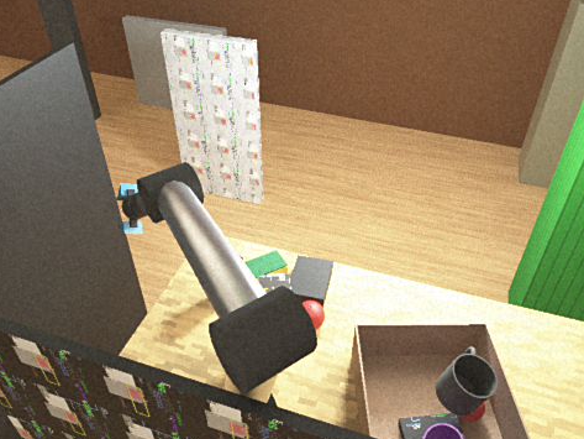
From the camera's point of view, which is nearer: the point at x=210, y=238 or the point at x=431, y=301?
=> point at x=210, y=238
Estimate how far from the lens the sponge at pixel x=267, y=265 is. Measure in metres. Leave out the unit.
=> 1.44
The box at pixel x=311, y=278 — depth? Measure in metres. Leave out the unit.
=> 1.39
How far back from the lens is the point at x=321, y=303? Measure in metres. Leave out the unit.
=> 1.35
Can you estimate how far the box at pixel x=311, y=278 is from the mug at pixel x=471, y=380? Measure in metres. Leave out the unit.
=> 0.47
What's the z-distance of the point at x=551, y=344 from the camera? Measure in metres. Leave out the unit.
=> 1.29
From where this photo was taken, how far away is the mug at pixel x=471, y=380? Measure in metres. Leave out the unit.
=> 1.12
